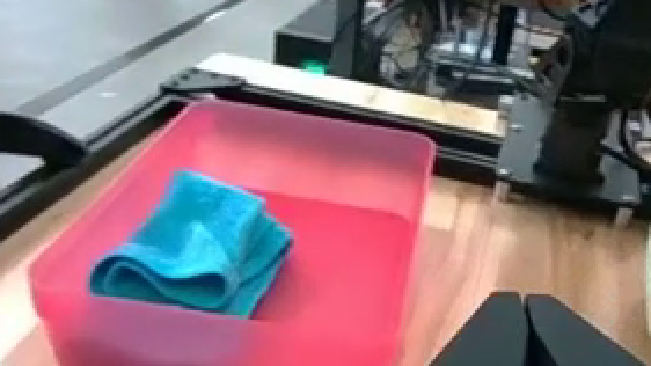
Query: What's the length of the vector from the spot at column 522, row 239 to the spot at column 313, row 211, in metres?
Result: 0.161 m.
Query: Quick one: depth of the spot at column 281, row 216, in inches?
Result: 22.6 in.
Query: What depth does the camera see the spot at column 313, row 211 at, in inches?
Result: 22.9 in.
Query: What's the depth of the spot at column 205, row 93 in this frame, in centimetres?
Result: 72.4 cm.
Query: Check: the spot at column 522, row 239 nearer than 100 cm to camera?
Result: Yes.
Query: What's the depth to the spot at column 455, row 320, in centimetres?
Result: 47.4 cm.
